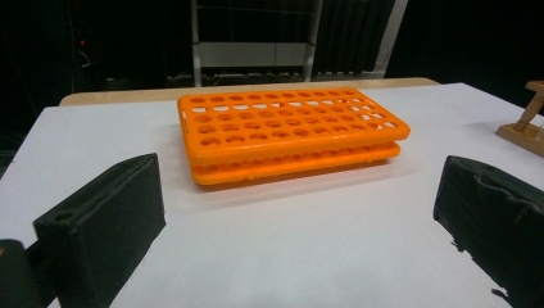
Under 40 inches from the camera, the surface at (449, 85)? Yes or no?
Yes
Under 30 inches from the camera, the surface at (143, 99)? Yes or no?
Yes
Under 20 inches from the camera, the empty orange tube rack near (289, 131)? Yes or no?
Yes
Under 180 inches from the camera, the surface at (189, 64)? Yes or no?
Yes
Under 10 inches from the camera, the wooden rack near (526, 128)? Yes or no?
No
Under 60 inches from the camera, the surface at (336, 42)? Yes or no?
No
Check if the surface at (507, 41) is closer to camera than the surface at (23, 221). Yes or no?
No
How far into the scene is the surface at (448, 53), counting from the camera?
48.8 inches
